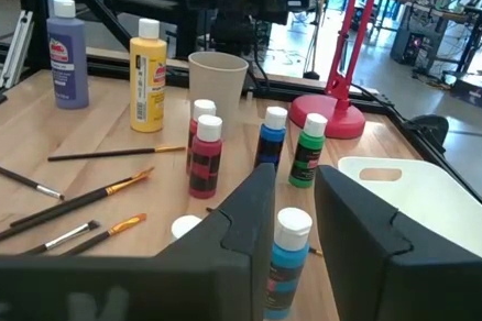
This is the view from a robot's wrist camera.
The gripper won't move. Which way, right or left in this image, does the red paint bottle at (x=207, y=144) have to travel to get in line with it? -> Right
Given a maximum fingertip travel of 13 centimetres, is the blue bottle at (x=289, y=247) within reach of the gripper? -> No
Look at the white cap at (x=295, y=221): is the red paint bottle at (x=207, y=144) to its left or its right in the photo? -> Left
